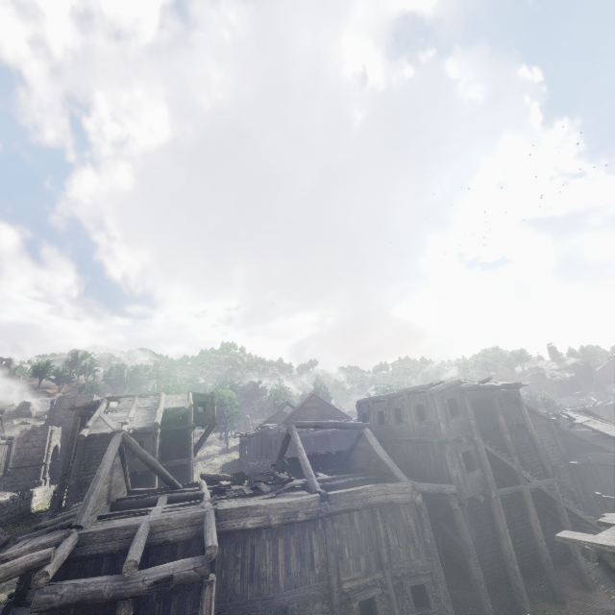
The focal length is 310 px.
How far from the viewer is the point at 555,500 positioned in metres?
17.5

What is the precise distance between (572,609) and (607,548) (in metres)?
13.9

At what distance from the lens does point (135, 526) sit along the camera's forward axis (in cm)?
1116

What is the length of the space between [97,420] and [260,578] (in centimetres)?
1916

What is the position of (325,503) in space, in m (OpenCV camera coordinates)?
(0.78, 8.54, 13.42)

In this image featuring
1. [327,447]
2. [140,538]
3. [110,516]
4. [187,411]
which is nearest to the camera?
[140,538]

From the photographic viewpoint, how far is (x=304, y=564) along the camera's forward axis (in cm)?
1219

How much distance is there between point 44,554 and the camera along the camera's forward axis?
28.8 ft

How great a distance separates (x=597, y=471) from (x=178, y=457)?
33.2 metres

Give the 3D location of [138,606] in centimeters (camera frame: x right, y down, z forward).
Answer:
(-566, 1004, 1031)

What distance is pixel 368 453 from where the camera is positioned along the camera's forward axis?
18734mm

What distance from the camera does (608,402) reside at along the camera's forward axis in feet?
168

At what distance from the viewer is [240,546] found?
11.8m

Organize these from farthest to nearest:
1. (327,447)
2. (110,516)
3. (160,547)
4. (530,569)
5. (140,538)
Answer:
(327,447)
(530,569)
(110,516)
(160,547)
(140,538)

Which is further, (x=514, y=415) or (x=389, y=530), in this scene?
(x=514, y=415)

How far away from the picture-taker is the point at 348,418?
114 ft

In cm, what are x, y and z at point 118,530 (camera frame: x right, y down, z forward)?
(-673, 796, 1095)

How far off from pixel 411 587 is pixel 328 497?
6.61 m

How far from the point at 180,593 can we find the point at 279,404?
160 ft

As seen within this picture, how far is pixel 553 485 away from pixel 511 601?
21.2 feet

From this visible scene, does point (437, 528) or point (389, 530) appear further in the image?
point (437, 528)

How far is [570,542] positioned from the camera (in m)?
6.96
